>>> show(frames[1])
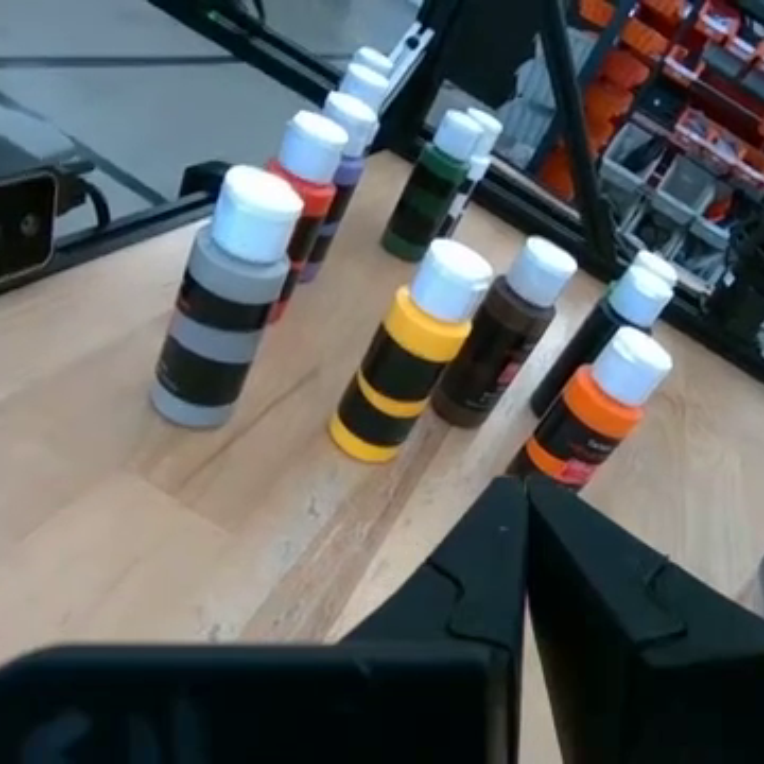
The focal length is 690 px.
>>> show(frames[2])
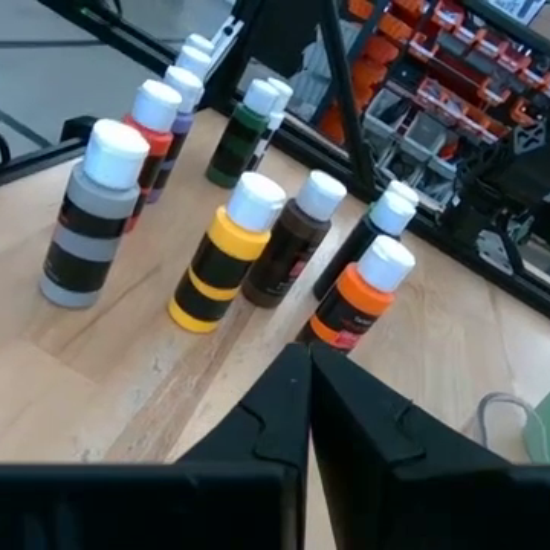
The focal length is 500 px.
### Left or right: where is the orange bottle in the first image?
Right.

